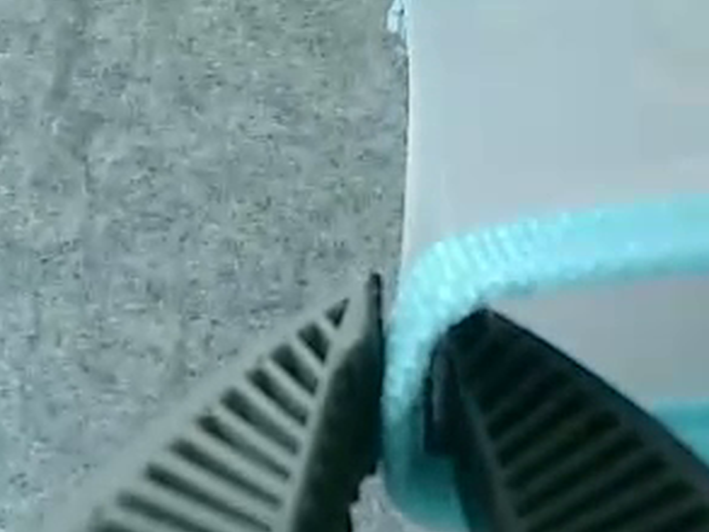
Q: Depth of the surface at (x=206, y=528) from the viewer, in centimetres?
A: 9.2 centimetres
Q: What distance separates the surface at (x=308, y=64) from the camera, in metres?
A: 0.282 metres
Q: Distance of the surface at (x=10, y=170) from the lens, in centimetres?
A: 28.5 centimetres
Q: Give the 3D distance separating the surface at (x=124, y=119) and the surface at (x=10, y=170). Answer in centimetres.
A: 2.9 centimetres
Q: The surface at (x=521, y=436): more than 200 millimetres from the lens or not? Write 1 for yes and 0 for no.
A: 0
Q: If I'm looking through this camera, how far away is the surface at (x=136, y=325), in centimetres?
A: 27.4 centimetres
